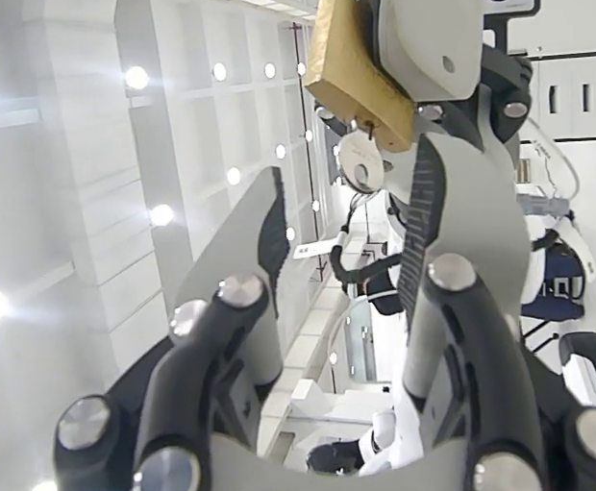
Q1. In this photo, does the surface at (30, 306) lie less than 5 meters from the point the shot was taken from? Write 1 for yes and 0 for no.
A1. 1

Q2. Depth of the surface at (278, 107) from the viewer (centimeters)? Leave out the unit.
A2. 601.7

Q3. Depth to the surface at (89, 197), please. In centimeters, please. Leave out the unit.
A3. 357.5

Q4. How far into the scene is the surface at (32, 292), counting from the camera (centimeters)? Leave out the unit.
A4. 337.9

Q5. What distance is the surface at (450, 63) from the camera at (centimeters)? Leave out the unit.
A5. 13.1

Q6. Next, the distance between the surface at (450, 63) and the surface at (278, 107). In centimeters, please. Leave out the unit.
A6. 617.0

